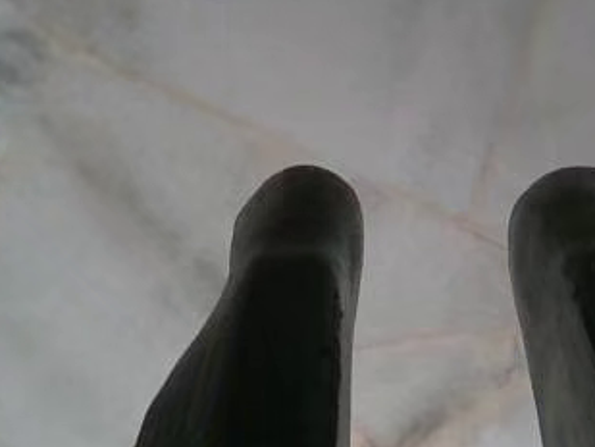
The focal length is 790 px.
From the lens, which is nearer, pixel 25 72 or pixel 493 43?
pixel 493 43

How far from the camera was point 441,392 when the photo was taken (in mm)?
654

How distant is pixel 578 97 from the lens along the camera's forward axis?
23.52 inches

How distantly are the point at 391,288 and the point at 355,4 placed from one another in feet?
0.776

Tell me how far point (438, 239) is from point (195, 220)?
21.1 centimetres

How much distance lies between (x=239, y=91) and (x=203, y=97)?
3.3 cm

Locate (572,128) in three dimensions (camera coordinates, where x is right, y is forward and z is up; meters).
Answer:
(0.217, 0.601, 0.075)

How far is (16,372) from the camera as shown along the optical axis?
29.98 inches

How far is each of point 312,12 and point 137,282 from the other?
28.2 cm

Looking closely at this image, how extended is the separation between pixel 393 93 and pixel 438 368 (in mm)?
231

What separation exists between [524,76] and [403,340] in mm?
238

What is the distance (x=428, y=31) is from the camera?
62.5 centimetres

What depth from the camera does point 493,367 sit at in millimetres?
640

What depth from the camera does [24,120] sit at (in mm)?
733

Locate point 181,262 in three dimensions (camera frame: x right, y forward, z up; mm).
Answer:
(-99, 704, -34)

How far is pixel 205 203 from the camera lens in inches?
27.26

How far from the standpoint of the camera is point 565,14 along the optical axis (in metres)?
0.593

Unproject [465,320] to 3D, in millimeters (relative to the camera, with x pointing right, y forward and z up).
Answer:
(137, 642, -80)

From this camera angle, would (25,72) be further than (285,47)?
Yes

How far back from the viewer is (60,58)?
28.32 inches
